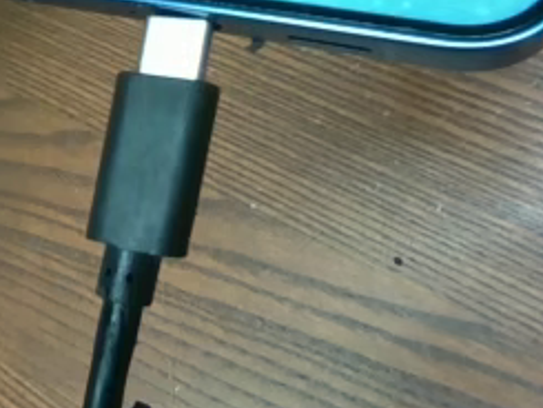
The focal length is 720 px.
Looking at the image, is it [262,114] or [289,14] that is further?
[262,114]

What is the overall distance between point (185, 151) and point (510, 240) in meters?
0.203

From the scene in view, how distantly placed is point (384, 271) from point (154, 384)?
0.107 m

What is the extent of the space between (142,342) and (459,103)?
0.156 metres

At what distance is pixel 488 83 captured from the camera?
0.888ft

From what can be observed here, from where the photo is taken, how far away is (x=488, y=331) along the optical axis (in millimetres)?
266

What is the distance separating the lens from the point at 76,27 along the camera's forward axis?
1.068 ft

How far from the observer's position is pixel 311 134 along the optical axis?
289mm

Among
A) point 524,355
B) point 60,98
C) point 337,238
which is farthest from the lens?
point 60,98

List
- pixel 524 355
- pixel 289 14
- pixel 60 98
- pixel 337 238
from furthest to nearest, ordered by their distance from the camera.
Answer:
pixel 60 98 > pixel 337 238 > pixel 524 355 > pixel 289 14

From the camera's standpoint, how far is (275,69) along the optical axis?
0.295 meters

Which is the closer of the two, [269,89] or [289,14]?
[289,14]

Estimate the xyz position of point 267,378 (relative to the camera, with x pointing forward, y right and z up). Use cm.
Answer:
(28.9, -0.3, -6.8)

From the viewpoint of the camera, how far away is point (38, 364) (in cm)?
32.3

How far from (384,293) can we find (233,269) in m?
0.059

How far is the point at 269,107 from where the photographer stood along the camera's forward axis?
0.295 m

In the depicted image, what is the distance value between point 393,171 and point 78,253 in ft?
0.460

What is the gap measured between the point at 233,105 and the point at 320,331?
3.78 inches

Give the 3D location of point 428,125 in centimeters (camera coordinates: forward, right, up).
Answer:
(27.6, 5.4, 2.8)

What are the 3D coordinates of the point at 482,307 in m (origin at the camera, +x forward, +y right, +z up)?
(0.268, 0.069, -0.035)

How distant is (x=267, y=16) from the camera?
78 mm

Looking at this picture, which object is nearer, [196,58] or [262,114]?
[196,58]

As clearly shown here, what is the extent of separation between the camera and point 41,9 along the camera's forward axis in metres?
0.333
